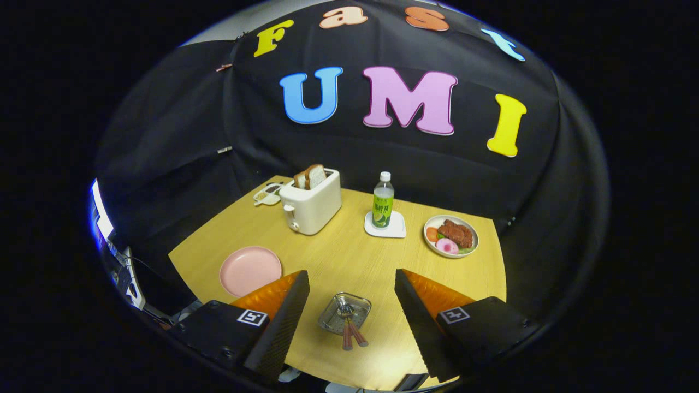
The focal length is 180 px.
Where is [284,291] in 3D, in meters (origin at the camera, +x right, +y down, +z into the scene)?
(-0.049, 0.071, 0.105)

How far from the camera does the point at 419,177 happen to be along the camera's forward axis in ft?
2.41

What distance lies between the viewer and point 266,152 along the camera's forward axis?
982mm

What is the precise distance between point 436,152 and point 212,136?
129.8 centimetres

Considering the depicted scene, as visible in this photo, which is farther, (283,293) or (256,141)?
(256,141)

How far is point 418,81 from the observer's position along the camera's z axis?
475 mm

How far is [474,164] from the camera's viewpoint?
596 mm

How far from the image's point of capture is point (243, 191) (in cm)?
112.7

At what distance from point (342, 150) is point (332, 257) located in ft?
1.79

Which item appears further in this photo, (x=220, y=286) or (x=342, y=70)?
(x=342, y=70)

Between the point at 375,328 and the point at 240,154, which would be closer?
the point at 375,328

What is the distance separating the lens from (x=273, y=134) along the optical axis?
0.87 meters

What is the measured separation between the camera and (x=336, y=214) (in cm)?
71.4

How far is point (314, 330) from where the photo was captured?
0.30 metres

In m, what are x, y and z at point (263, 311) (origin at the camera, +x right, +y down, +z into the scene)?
(-0.053, 0.073, 0.076)

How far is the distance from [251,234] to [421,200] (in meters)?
0.75

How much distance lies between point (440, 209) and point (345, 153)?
52.0 centimetres

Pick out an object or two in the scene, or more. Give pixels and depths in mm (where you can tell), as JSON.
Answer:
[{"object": "pink plate", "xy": [250, 271], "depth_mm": 444}, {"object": "wire cutlery holder", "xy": [345, 313]}, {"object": "wooden table", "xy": [349, 256], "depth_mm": 518}]
